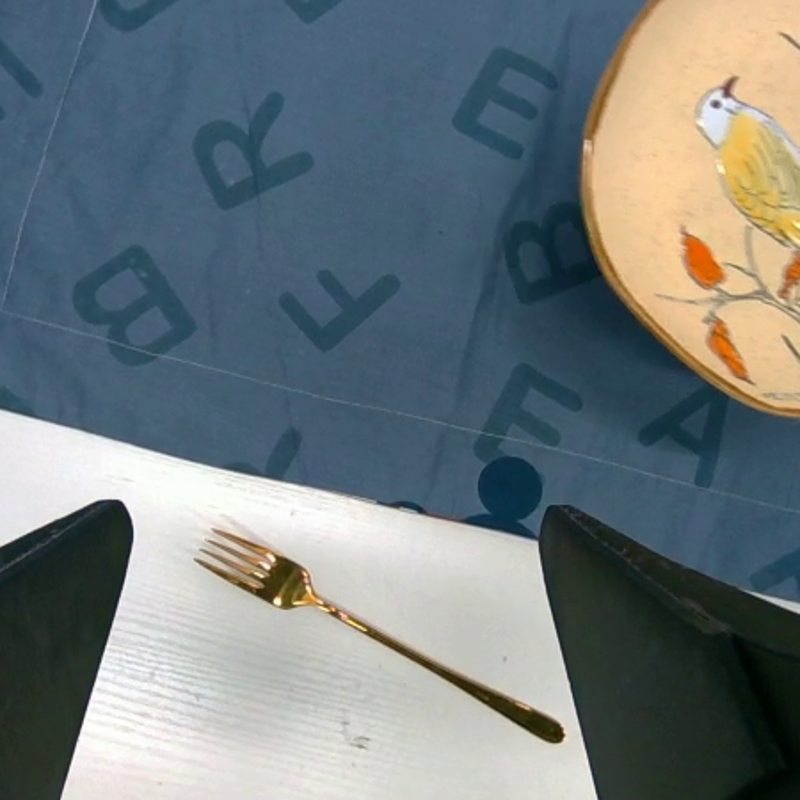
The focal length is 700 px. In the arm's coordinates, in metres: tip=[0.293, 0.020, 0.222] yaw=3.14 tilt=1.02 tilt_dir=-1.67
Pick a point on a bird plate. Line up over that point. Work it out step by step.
Bird plate: at (761, 164)
Spot straight below the gripper: (289, 521)
Offset right in the picture: about 0.195 m
Offset up in the picture: about 0.153 m
Picture right, in the arm's axes = (cos(yaw), sin(yaw)) = (cos(3.14), sin(3.14)) = (-1.000, 0.002)
Picture up, in the arm's axes = (-sin(yaw), cos(yaw)) = (-0.002, -1.000)
Move = offset right * picture right + offset up * picture up = 0.195 * (-1.000, 0.002) + 0.153 * (-0.002, -1.000) = (-0.195, -0.153) m
Target = tip + move = (0.293, 0.020) + (-0.195, -0.153) = (0.098, -0.133) m
Distance to move = sqrt((-0.195)^2 + (-0.153)^2) = 0.248 m
Already lined up (within 0.02 m)? 0.248 >= 0.02, so no
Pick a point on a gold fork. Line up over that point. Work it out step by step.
Gold fork: at (248, 564)
Spot straight below the gripper: (289, 521)
Offset right in the picture: about -0.021 m
Offset up in the picture: about -0.021 m
Picture right, in the arm's axes = (cos(yaw), sin(yaw)) = (cos(3.14), sin(3.14)) = (-1.000, 0.002)
Picture up, in the arm's axes = (-sin(yaw), cos(yaw)) = (-0.002, -1.000)
Move = offset right * picture right + offset up * picture up = -0.021 * (-1.000, 0.002) + (-0.021) * (-0.002, -1.000) = (0.021, 0.021) m
Target = tip + move = (0.293, 0.020) + (0.021, 0.021) = (0.314, 0.041) m
Distance to move = sqrt(0.021^2 + 0.021^2) = 0.030 m
Already lined up (within 0.02 m)? 0.030 >= 0.02, so no
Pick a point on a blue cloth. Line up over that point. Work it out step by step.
Blue cloth: at (258, 239)
Spot straight below the gripper: (289, 521)
Offset right in the picture: about -0.019 m
Offset up in the picture: about 0.146 m
Picture right, in the arm's axes = (cos(yaw), sin(yaw)) = (cos(3.14), sin(3.14)) = (-1.000, 0.002)
Picture up, in the arm's axes = (-sin(yaw), cos(yaw)) = (-0.002, -1.000)
Move = offset right * picture right + offset up * picture up = -0.019 * (-1.000, 0.002) + 0.146 * (-0.002, -1.000) = (0.019, -0.146) m
Target = tip + move = (0.293, 0.020) + (0.019, -0.146) = (0.312, -0.126) m
Distance to move = sqrt(0.019^2 + (-0.146)^2) = 0.147 m
Already lined up (within 0.02 m)? 0.147 >= 0.02, so no
